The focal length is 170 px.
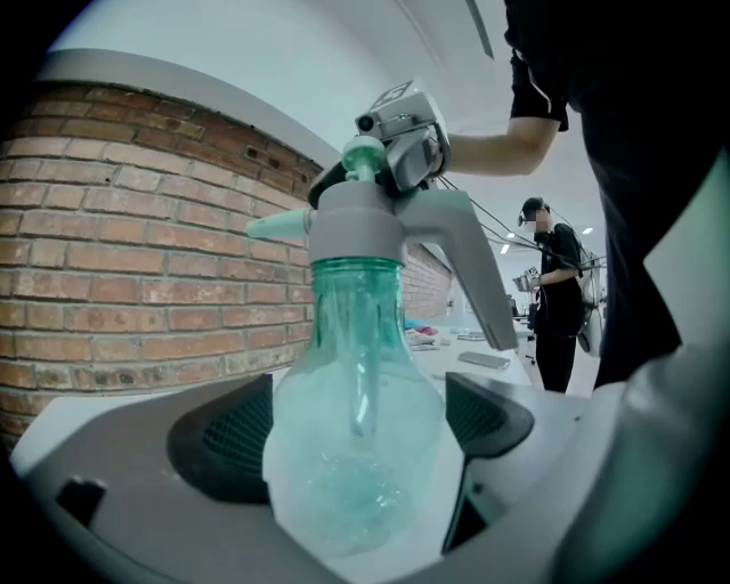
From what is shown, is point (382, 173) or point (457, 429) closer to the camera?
point (457, 429)

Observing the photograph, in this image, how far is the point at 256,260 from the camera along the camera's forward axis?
40.0 centimetres

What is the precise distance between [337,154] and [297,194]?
18.5 cm

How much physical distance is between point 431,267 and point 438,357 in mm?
1449

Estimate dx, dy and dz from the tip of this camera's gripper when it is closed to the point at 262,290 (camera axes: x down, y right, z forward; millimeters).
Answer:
(-62, -275, 305)

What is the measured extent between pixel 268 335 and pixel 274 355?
0.190 ft

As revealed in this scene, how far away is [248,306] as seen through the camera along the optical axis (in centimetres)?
38.1

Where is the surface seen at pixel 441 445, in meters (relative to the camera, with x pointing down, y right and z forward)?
(0.208, 0.106, 0.176)

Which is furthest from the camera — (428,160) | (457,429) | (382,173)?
(428,160)

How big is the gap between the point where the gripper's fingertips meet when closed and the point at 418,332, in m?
0.798

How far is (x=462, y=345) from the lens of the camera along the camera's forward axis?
648 millimetres

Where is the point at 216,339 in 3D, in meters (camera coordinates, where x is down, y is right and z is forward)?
(0.104, -0.336, 0.311)

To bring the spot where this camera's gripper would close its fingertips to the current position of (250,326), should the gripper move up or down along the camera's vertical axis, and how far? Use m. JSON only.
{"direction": "down", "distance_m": 0.031}

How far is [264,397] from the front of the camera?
67 millimetres

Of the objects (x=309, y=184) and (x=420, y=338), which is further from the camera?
(x=420, y=338)

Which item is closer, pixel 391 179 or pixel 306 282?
pixel 391 179

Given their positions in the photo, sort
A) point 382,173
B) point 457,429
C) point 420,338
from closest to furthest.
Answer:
point 457,429 → point 382,173 → point 420,338

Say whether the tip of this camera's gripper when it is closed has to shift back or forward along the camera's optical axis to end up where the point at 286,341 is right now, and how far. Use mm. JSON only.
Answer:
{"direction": "forward", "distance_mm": 354}

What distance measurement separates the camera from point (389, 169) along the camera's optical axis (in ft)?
0.287

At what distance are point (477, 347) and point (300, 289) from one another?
0.692 metres

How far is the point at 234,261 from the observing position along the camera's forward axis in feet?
1.161

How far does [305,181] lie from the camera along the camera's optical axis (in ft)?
1.698

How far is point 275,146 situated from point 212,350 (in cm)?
61.3

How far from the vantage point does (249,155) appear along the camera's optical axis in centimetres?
35.4

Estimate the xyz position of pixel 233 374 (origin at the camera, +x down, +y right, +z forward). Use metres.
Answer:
(0.196, -0.316, 0.332)

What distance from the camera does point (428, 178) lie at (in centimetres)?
16.1

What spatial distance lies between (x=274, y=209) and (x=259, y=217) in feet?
0.185
